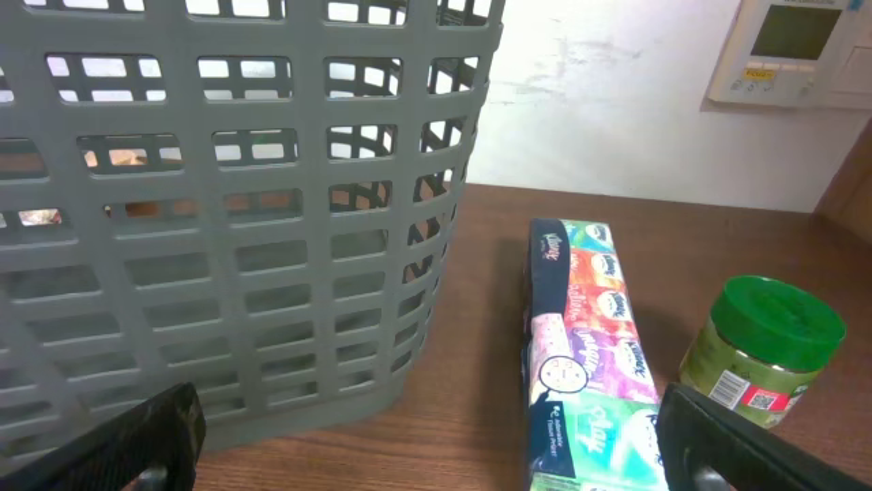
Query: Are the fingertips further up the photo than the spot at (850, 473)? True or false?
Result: True.
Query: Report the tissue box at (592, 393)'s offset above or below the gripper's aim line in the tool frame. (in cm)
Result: Down: 10.2 cm.
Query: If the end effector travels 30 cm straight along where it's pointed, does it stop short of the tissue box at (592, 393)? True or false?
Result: False.
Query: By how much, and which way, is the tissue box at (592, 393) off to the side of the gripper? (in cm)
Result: Right: 8.6 cm.
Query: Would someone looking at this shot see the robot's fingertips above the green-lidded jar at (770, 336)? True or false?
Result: False.
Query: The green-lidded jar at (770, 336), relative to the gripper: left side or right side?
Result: Right.
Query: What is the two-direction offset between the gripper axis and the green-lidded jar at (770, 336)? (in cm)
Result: Right: 19.9 cm and down: 8.6 cm.
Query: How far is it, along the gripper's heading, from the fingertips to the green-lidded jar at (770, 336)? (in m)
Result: Roughly 0.143 m.
